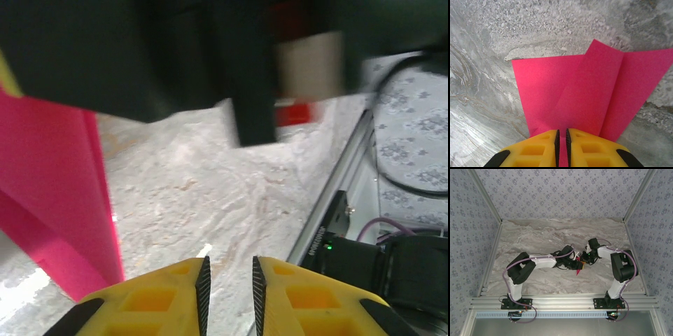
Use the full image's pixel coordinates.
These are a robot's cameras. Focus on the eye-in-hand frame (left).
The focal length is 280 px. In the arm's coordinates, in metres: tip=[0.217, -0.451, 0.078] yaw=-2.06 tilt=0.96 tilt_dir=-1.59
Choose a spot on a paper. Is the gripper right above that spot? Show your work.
Paper: pixel (63, 196)
Going straight down, the gripper lands at: (126, 235)
Gap right in the image: about -0.028 m
Gap up in the image: about 0.023 m
Image right, in the arm's axes = (cos(yaw), sin(yaw)) = (cos(-2.06), sin(-2.06)) = (-0.470, -0.883)
Image up, in the arm's axes = (-sin(yaw), cos(yaw)) = (0.883, -0.470)
Move = gap right * image right + gap up * image up = -0.028 * (-0.470, -0.883) + 0.023 * (0.883, -0.470) = (0.033, 0.014) m
Target = tip + move = (0.217, -0.451) + (0.033, 0.014) = (0.250, -0.437) m
Distance to move = sqrt(0.033^2 + 0.014^2) = 0.036 m
Lined up (within 0.02 m)? 0.036 >= 0.02, so no
